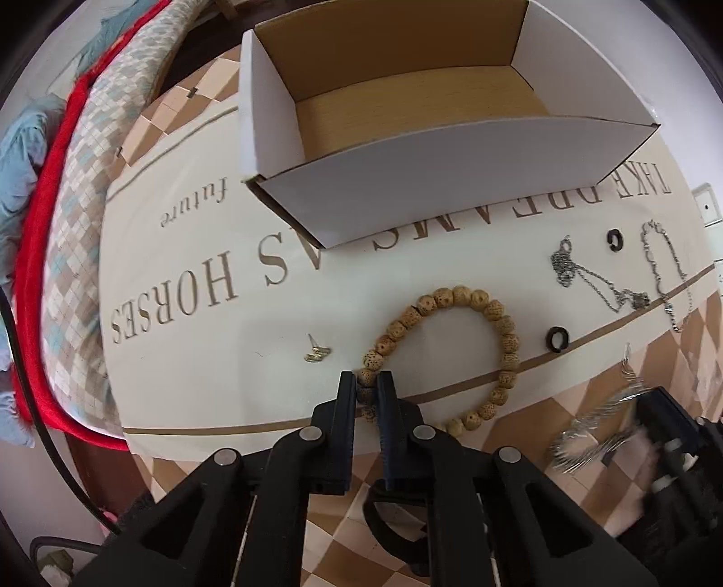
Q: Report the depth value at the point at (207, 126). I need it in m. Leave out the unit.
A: 0.163
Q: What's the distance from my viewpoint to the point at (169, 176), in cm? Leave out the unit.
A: 16.4
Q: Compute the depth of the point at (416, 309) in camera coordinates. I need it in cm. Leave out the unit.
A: 12.7
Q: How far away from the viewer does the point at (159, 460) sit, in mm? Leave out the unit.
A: 146
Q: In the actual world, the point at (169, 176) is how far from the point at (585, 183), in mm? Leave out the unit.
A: 293
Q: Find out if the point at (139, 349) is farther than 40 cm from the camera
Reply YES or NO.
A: NO
